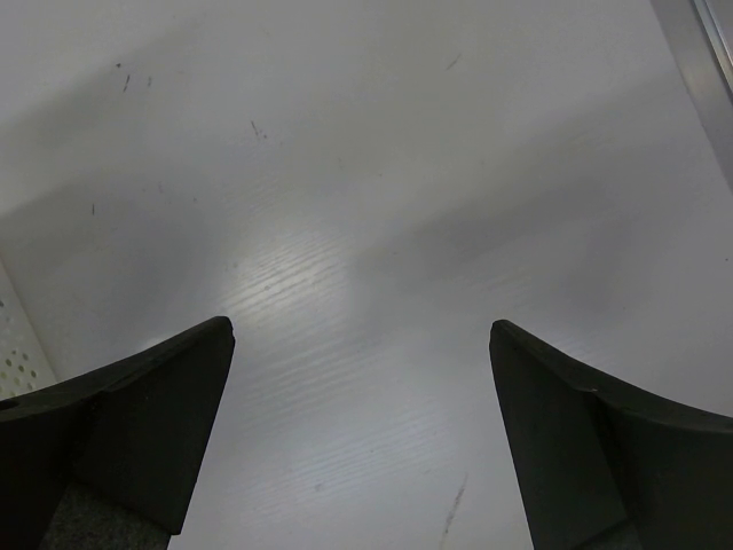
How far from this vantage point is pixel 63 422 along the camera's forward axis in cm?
7.1

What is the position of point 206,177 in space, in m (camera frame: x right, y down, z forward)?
(-0.104, -0.058, 0.274)

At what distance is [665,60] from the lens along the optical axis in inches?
9.84

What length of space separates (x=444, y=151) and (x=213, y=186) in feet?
0.463

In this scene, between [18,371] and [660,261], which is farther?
[18,371]

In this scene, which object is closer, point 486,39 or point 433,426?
point 486,39

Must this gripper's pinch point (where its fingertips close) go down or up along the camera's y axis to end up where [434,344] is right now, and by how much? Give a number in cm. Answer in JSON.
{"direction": "down", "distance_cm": 2.5}

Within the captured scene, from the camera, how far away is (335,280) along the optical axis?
0.900ft

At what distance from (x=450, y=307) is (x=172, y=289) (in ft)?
0.570

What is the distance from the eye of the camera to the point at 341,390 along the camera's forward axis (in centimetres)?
28.1

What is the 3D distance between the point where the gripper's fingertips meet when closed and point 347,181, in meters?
0.140

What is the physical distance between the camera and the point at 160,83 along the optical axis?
0.270 metres

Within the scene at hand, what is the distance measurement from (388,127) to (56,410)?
227 mm

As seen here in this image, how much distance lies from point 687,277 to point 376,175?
19.2cm

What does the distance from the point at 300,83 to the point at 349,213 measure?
3.24 inches

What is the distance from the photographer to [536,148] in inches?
10.20

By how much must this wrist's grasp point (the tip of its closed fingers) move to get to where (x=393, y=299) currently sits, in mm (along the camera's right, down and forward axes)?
(16, -2, 124)

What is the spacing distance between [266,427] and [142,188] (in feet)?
0.555

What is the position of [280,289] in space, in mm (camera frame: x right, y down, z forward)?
(-59, 11, 277)

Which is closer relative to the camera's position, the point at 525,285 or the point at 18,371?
the point at 525,285

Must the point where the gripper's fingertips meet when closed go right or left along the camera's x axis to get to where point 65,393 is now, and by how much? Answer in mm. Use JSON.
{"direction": "left", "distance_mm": 53}

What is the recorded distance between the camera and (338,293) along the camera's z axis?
0.275m

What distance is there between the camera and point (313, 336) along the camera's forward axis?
27.9 centimetres

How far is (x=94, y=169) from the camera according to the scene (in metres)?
0.278

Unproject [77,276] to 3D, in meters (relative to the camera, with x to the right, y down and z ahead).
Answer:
(-0.192, 0.003, 0.286)
